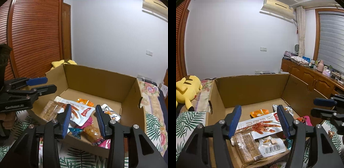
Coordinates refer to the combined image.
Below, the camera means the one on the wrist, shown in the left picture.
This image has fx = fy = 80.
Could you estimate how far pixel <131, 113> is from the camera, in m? It's about 0.171 meters away.
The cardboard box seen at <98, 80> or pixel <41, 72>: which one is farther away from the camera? Pixel <41, 72> is further away.
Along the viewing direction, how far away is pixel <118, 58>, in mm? Close to 1634 millimeters.
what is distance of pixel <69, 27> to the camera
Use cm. The camera is 165.7 centimeters from pixel <69, 27>.
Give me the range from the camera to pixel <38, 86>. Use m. Somewhere near 0.228 meters.
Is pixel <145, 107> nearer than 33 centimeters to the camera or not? no
